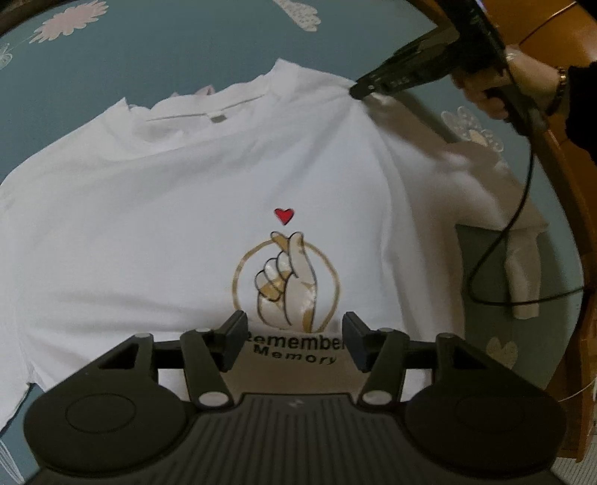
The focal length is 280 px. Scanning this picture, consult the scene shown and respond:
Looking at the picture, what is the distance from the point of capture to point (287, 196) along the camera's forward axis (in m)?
0.247

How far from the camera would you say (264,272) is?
224 millimetres

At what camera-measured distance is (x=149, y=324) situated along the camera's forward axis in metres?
0.190

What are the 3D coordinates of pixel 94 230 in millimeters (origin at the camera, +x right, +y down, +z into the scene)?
(-176, -16, 197)

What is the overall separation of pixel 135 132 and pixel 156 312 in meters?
0.180

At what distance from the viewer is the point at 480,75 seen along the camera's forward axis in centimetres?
18.6

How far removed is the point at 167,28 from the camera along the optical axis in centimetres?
28.9

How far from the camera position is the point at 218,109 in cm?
26.3

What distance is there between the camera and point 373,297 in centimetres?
23.6

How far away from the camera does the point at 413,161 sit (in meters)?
0.292

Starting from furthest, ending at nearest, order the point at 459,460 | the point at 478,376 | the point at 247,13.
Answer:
1. the point at 247,13
2. the point at 478,376
3. the point at 459,460

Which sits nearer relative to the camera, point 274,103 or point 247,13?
point 274,103

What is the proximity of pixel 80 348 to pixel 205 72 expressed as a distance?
32.2cm

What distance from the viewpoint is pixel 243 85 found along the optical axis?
0.282 meters

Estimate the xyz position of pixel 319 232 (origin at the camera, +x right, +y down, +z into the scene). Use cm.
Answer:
(2.0, -1.5, 24.3)

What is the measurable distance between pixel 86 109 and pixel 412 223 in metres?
0.389

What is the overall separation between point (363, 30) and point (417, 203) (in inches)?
15.65

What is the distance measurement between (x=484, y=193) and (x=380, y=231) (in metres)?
0.173

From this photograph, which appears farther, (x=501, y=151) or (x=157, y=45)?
(x=501, y=151)

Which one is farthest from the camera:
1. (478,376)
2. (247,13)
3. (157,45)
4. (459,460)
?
(247,13)

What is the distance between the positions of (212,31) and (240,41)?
0.169ft

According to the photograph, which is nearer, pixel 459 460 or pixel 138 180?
pixel 459 460

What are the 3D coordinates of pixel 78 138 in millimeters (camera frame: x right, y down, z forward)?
(-235, -119, 212)
